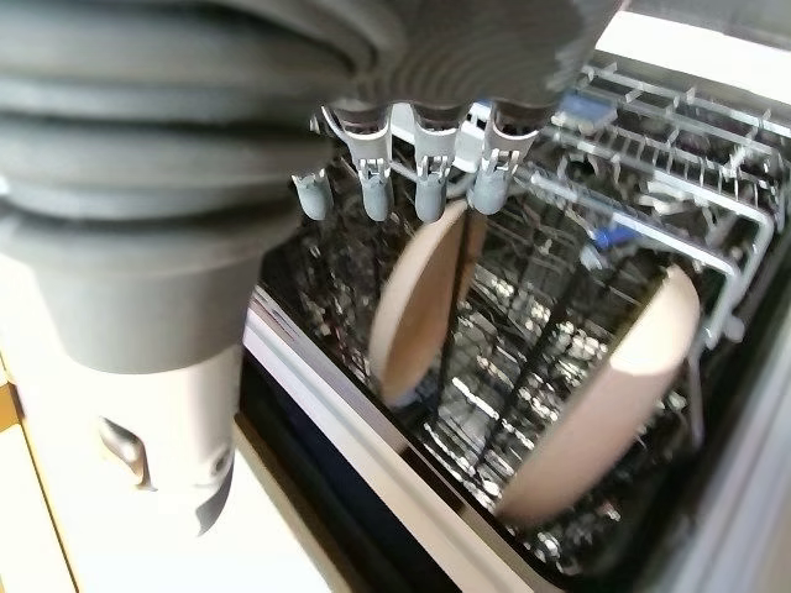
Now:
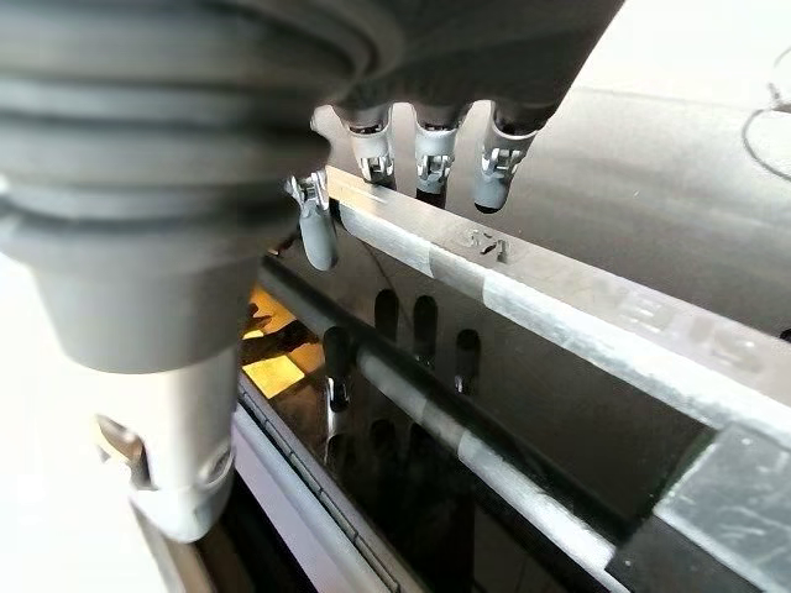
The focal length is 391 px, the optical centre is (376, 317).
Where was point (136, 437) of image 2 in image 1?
on the gripper
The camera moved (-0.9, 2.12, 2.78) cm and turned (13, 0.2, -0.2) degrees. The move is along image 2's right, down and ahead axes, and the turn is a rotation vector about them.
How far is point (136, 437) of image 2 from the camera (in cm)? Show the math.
Same point in image 1: it moves with the camera, so can't triangulate
Estimated depth ≈ 6.3 cm
